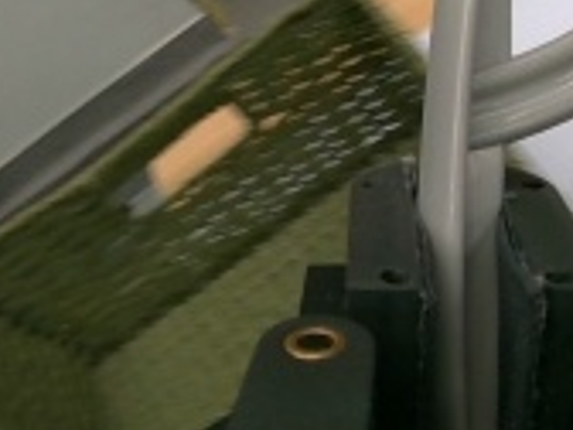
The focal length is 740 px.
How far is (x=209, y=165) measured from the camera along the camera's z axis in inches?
15.69

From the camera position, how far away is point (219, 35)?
1.573 metres

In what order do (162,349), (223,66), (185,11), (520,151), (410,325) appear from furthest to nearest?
(185,11) > (162,349) > (520,151) > (223,66) > (410,325)

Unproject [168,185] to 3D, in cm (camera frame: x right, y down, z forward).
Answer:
(-6.5, -1.7, 42.8)

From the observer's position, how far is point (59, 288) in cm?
41.4

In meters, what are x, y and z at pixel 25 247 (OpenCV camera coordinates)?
(-0.130, 0.016, 0.391)

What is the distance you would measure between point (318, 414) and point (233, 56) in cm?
31.1

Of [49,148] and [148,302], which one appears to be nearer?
[148,302]

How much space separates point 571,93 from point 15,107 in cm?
150.6

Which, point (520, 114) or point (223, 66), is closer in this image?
point (520, 114)

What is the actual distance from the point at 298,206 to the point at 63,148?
1.232m

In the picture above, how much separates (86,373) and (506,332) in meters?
0.392

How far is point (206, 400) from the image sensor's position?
406mm

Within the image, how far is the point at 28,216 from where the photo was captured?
38.2cm

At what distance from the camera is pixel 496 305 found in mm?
91

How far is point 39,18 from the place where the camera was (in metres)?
1.391

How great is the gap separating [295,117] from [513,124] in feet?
1.007

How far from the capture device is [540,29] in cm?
42.2

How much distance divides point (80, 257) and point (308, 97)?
0.147m

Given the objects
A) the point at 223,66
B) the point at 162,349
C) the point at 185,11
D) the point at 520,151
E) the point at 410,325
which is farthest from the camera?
the point at 185,11

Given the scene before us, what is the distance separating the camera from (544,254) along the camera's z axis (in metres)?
0.083

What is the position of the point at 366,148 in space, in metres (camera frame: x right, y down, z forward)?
(0.047, -0.038, 0.424)

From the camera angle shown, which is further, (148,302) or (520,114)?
(148,302)
